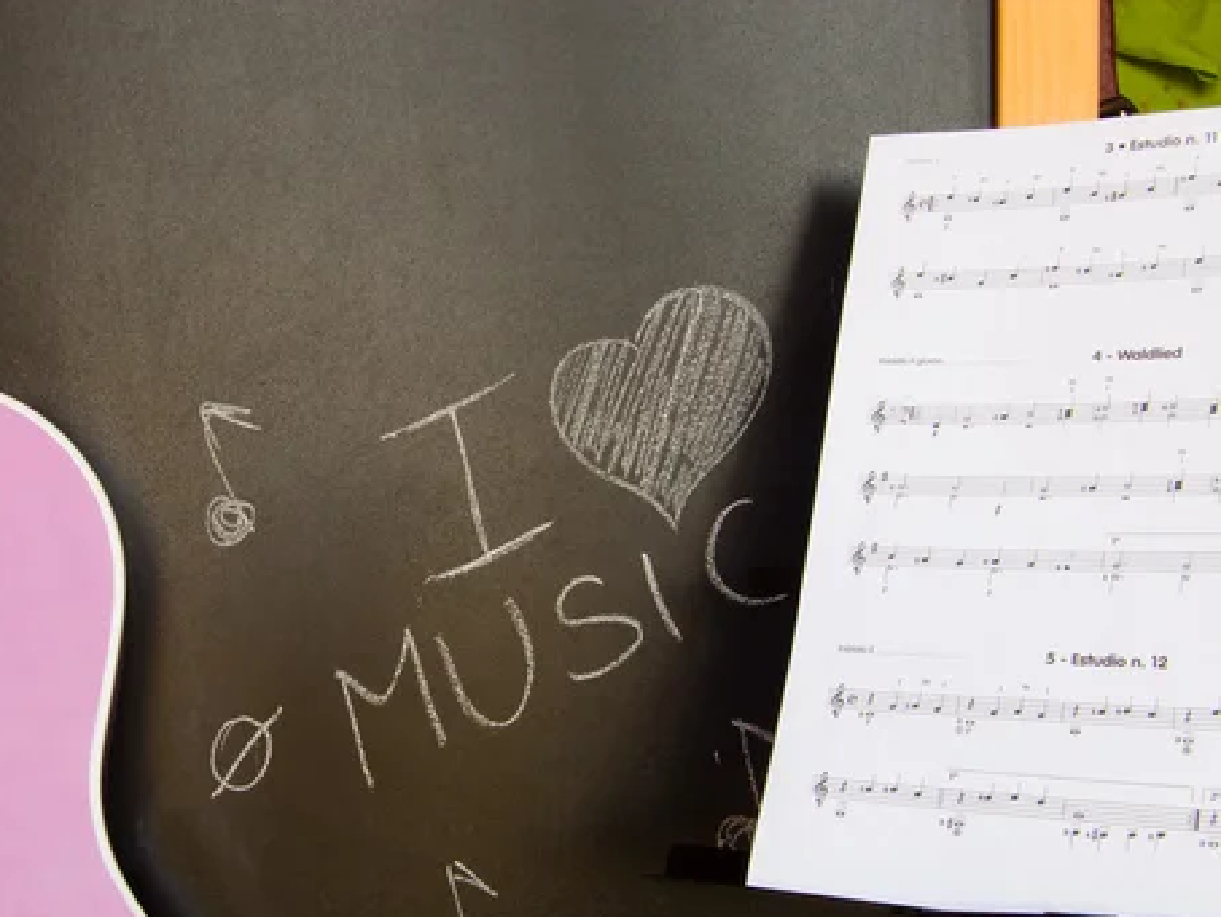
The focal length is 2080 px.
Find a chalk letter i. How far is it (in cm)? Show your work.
Pixel: (469, 485)
Edges: (450, 404), (488, 560)
Apparent size = √((488 − 450)² + (560 − 404)²) = 161 px
Real size ≈ 5.6 cm
Depth = focal length × real size / apparent size = 2080 × 5.6 / 161 = 72.3 cm
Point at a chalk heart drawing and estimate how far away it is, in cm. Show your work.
Pixel: (665, 393)
Edges: (587, 466), (757, 310)
Apparent size = √((757 − 587)² + (466 − 310)²) = 231 px
Real size ≈ 7.9 cm
Depth = focal length × real size / apparent size = 2080 × 7.9 / 231 = 71.1 cm
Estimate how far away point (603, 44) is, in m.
0.721
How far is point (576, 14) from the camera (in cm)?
72.2
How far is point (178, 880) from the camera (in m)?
0.733
